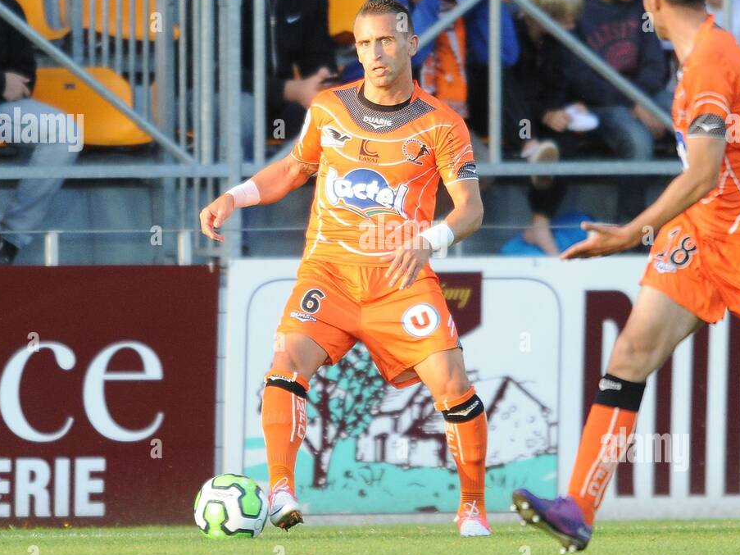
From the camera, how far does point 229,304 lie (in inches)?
389

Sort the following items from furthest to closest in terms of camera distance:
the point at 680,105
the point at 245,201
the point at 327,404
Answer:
1. the point at 327,404
2. the point at 245,201
3. the point at 680,105

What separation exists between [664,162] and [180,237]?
8.64 feet

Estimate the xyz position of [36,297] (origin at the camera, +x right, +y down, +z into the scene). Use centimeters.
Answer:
(-176, 11, 985)

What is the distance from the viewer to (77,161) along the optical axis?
10.1 metres

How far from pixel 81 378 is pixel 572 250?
13.7 feet

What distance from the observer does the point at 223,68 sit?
1001 cm

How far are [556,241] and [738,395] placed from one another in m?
1.28

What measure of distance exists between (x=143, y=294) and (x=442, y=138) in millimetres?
2619

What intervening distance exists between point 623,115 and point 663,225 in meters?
3.65

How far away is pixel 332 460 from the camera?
984 cm

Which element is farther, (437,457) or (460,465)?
(437,457)

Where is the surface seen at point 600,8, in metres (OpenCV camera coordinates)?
(1.28, -1.49, 10.29)

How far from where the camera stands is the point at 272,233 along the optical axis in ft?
32.8

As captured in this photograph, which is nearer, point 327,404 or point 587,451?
point 587,451

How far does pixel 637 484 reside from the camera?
32.8 ft

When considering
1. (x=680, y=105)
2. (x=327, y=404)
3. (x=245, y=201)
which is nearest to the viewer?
(x=680, y=105)

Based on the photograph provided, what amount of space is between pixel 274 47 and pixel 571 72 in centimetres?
166

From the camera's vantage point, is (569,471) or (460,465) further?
(569,471)

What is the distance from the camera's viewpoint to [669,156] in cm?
1052

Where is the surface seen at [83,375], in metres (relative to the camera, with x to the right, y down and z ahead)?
(-1.51, 0.52, 9.82)

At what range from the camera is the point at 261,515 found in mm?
7546

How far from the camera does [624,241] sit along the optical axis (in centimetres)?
630
